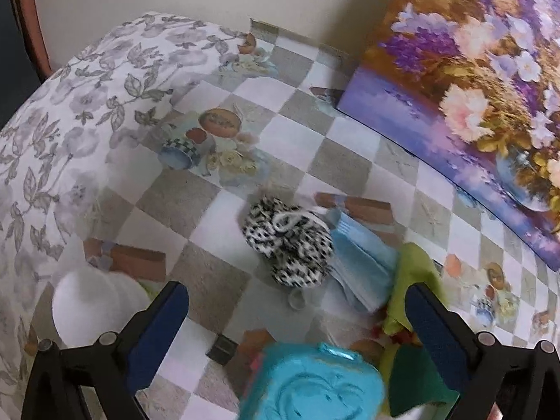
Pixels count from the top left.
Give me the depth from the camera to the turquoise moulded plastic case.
Around 0.113 meters.

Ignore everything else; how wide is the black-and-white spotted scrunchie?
Around 0.079 meters.

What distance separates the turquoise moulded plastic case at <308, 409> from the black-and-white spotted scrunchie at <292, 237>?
Around 0.137 meters.

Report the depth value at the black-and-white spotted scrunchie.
Around 0.216 meters.

